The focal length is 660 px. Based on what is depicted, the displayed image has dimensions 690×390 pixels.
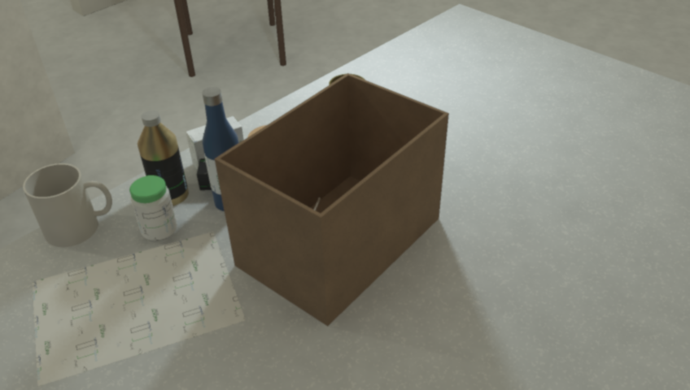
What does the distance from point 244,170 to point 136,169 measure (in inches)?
55.17

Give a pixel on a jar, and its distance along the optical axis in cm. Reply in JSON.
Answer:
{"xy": [153, 207], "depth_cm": 108.1}

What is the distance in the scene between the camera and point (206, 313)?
1.011m

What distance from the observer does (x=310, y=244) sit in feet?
2.935

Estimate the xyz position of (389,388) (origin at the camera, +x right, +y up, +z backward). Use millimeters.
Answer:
(60, -264, -904)

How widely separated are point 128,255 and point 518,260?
64.4cm

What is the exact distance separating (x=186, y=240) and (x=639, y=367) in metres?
0.729

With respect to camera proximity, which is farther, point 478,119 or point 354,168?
point 478,119

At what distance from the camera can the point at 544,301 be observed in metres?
1.013

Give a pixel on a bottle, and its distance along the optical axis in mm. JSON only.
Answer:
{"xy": [162, 156], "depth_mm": 1129}

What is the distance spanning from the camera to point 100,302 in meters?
1.031

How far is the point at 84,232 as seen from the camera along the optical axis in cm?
112.8

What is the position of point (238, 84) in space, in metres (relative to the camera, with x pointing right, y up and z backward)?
(-0.434, 0.450, -2.691)

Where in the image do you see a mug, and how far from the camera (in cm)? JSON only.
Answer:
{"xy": [66, 209], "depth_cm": 108.1}

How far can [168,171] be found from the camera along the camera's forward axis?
115.3cm

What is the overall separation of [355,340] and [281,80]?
1890 mm

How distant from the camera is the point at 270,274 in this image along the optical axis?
1018 mm

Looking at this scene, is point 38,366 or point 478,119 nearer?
point 38,366

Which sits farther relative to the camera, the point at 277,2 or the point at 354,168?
the point at 277,2

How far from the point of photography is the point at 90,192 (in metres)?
2.188
